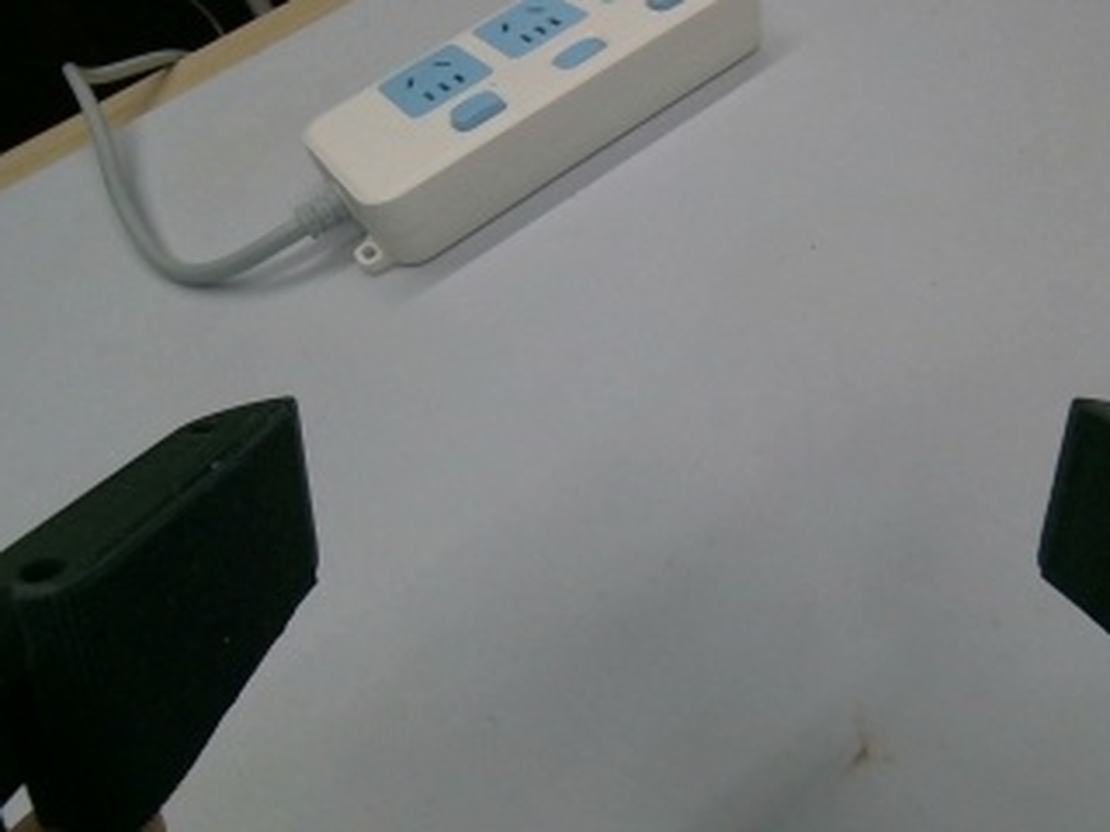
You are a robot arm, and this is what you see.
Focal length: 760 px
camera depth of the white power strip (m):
0.24
